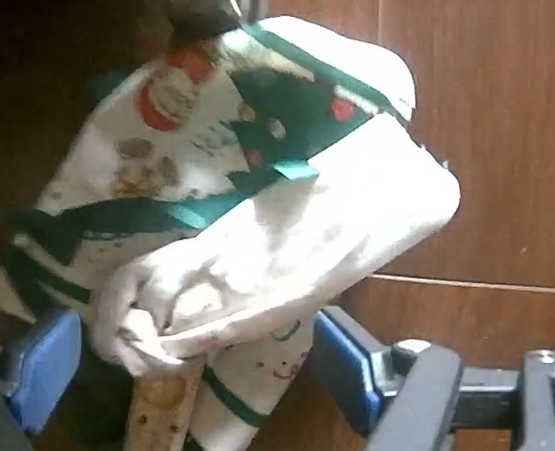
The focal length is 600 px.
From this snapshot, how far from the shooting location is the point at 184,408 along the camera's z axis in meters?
0.23

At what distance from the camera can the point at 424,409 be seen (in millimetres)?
80

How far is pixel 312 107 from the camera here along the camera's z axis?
0.705 feet

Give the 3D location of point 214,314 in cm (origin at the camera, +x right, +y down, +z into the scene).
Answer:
(-2.2, 3.2, 21.3)

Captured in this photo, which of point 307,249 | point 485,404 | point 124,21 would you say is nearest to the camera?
point 485,404

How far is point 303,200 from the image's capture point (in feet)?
0.70

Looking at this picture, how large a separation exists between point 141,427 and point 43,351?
144 mm

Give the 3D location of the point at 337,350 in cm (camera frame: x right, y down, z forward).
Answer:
(1.2, 2.5, 11.7)

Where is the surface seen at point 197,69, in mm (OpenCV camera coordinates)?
(-30, -59, 221)

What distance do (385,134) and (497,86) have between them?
6.9 centimetres

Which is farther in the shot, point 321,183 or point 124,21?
point 124,21

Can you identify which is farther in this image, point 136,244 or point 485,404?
point 136,244

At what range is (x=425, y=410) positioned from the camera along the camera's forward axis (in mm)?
79

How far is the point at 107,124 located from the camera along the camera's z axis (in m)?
0.23

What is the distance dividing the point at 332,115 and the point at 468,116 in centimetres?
6.9

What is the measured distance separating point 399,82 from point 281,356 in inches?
4.43

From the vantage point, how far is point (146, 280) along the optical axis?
0.717 feet

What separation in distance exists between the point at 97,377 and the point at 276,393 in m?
0.08

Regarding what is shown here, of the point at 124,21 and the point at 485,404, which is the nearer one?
the point at 485,404

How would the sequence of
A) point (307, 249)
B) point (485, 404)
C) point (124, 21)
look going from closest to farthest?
point (485, 404) → point (307, 249) → point (124, 21)

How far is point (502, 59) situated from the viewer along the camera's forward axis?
243 millimetres

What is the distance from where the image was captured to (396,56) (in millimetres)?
249

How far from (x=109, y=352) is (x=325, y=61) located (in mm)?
134
